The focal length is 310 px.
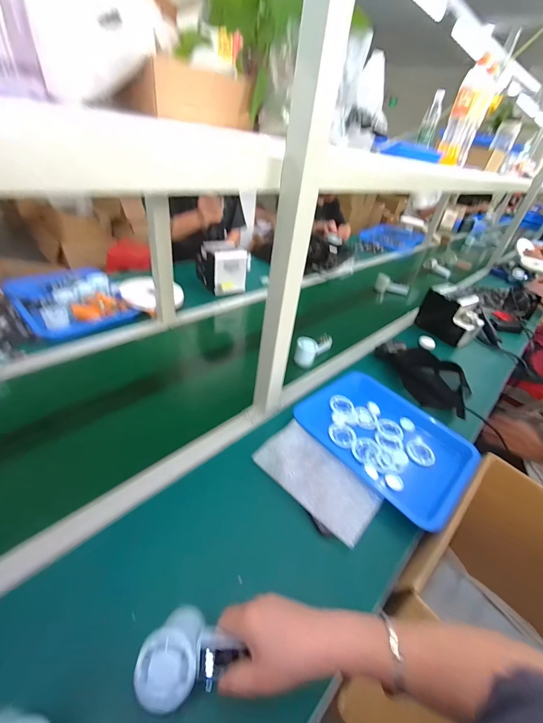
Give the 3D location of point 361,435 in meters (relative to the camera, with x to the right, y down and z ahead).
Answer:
(0.196, 0.160, 0.659)

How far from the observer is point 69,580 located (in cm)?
46.3

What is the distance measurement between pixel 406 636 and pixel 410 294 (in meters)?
1.997

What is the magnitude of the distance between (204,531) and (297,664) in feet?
0.937

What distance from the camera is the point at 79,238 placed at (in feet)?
7.822

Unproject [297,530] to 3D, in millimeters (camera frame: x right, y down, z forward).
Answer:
(45, 287, 527)

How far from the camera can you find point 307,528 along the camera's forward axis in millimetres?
519

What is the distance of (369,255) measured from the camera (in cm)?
167.6

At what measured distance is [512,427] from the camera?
0.973 metres

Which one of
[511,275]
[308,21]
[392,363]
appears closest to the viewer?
[308,21]

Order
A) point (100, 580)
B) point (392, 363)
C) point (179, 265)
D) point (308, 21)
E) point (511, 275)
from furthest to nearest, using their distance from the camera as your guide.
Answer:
1. point (511, 275)
2. point (179, 265)
3. point (392, 363)
4. point (100, 580)
5. point (308, 21)

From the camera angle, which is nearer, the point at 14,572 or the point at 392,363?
the point at 14,572

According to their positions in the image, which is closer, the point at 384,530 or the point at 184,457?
the point at 384,530

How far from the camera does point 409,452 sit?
63.2 centimetres

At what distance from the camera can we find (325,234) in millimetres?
1754

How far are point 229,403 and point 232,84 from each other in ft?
2.243

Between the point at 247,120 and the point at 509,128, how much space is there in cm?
114.0

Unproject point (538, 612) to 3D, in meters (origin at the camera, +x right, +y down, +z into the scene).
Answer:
(0.748, 0.702, 0.849)

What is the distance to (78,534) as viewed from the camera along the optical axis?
47.6cm

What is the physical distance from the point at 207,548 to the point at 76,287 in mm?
772

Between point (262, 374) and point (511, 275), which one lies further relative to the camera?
point (511, 275)

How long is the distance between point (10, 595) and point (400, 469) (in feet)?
2.069

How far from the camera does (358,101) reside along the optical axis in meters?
0.733
